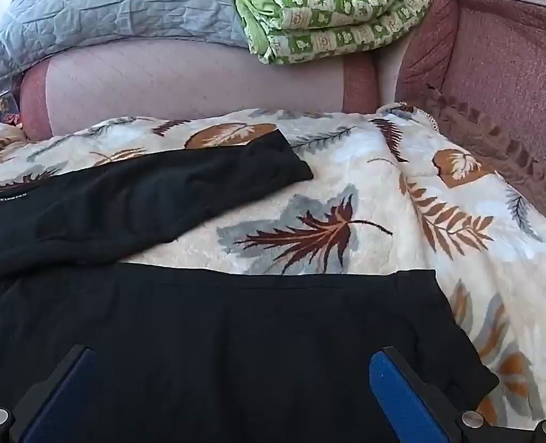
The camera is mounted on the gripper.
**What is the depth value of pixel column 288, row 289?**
It's 222 millimetres away.

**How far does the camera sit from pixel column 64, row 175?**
About 348 millimetres.

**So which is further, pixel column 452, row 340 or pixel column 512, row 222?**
I think pixel column 512, row 222.

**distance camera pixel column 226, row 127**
I'd estimate 522 millimetres.

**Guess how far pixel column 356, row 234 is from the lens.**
Pixel column 356, row 234 sits about 275 millimetres away.

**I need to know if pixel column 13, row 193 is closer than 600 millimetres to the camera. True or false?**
True

